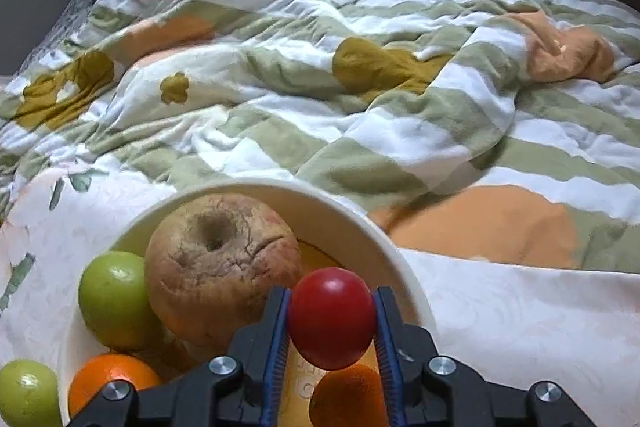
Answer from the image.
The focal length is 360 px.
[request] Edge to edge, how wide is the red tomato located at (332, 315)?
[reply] Approx. 3 cm
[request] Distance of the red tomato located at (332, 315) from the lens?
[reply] Approx. 10 cm
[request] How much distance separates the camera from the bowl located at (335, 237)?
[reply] Approx. 18 cm
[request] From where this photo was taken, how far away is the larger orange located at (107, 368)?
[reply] Approx. 13 cm
